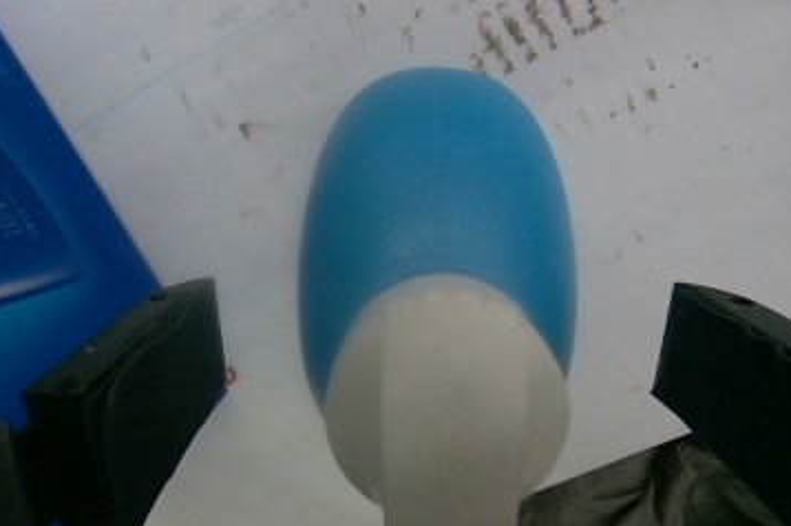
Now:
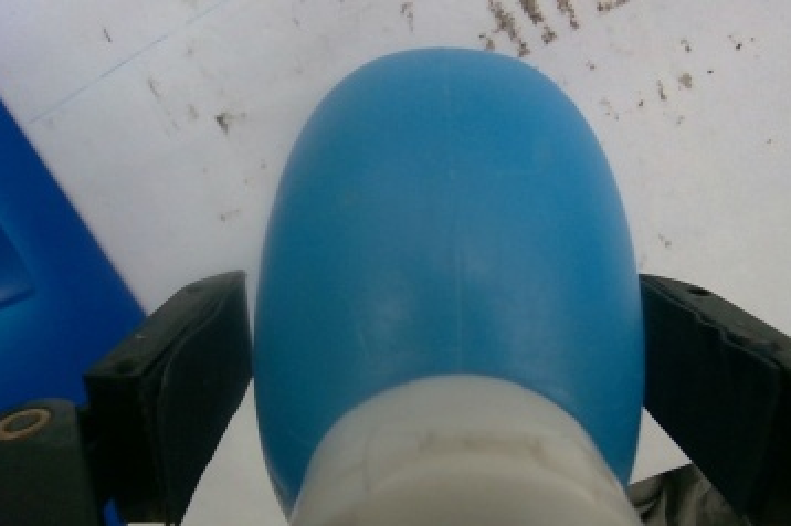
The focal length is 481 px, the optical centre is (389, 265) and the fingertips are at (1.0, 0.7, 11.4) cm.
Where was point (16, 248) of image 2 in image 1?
[66, 238]
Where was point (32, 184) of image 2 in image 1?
[76, 184]
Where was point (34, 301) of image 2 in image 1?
[81, 284]
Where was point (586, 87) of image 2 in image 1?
[565, 99]
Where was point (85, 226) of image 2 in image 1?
[119, 222]
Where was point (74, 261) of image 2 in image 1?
[111, 252]
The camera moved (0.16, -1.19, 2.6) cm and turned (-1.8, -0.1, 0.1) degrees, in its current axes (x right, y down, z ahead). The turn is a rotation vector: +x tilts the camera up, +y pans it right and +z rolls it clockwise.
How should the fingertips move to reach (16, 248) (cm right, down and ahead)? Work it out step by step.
In image 1: (66, 238)
Lens distortion: small
With the camera's turn undone = (66, 238) rotated by (1.8, 0.1, -0.1) degrees = (66, 223)
Parallax in x = 66 - 16 = 50 px
Pixels from centre = 66 - 389 = -323 px
Depth = (focal length * move right - pixels from centre * move ahead) / parallax = (481 * 0.16 - (-323) * 2.6) / 50 = (76.96 - (-839.8)) / 50 = 916.76 / 50 = 18.3 cm
Right of the camera = (x - centre x) * depth / focal length = (16 - 389) * 18.3 / 481 = -14.2 cm
Down from the camera = (y - centre y) * depth / focal length = (248 - 265) * 18.3 / 481 = -0.6 cm
Offset = (right, down, depth) - fingertips = (-14.2, -0.6, 18.3) - (1.0, 0.7, 11.4) = (-15.2, -1.3, 6.9) cm
Between the fingers? no
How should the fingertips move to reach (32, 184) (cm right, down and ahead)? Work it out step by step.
In image 1: (76, 184)
Lens distortion: small
With the camera's turn undone = (76, 184) rotated by (1.8, 0.1, -0.1) degrees = (75, 169)
Parallax in x = 75 - 32 = 43 px
Pixels from centre = 75 - 389 = -314 px
Depth = (focal length * move right - pixels from centre * move ahead) / parallax = (481 * 0.16 - (-314) * 2.6) / 43 = (76.96 - (-816.4)) / 43 = 893.36 / 43 = 20.8 cm
Right of the camera ≈ -15.6 cm
Down from the camera ≈ -3.6 cm
Offset = (right, down, depth) - fingertips = (-15.6, -3.6, 20.8) - (1.0, 0.7, 11.4) = (-16.6, -4.3, 9.4) cm
Between the fingers? no
